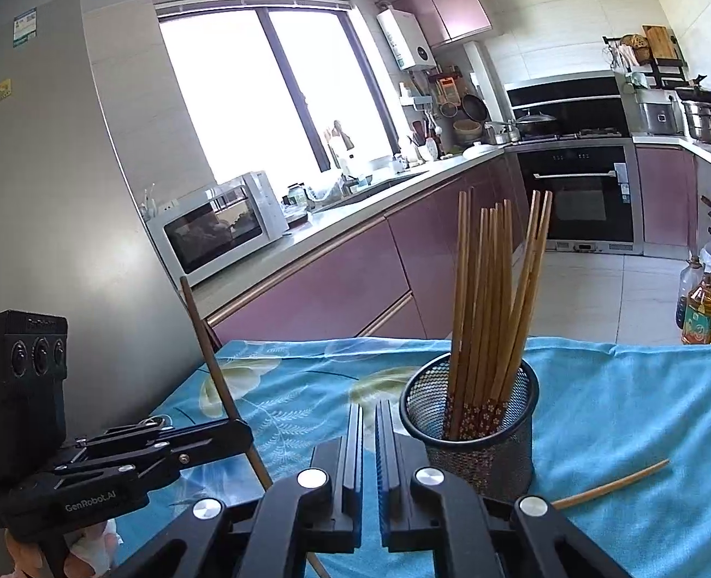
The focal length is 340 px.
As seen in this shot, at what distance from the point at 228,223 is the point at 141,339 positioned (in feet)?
1.693

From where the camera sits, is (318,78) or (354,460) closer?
(354,460)

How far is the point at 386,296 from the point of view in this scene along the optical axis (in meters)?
1.226

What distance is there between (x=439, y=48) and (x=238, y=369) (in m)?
2.866

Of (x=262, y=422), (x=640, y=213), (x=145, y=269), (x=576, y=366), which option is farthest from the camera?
(x=640, y=213)

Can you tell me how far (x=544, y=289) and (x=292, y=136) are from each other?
169.5 cm

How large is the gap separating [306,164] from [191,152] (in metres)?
0.735

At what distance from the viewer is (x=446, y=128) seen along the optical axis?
2.426m

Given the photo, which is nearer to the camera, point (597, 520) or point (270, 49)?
point (597, 520)

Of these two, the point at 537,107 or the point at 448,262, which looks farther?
the point at 537,107

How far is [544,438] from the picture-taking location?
23.0cm

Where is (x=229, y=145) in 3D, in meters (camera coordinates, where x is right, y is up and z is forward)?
(-0.619, 0.725, 1.471)

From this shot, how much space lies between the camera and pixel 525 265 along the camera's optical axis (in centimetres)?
20.2

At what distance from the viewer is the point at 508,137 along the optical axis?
2.238 meters

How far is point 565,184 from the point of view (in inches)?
72.61

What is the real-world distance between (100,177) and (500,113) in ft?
8.990

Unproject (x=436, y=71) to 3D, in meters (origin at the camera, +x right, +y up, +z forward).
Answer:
(0.650, 1.859, 2.349)

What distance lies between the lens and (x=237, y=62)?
1460mm

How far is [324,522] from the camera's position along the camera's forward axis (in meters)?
0.065

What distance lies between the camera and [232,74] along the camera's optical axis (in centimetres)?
145.0

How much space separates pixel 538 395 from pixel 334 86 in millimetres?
2317

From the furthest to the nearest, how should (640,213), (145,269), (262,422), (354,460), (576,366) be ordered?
(640,213)
(145,269)
(262,422)
(576,366)
(354,460)

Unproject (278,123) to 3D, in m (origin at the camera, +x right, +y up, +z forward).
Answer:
(-0.426, 0.932, 1.682)
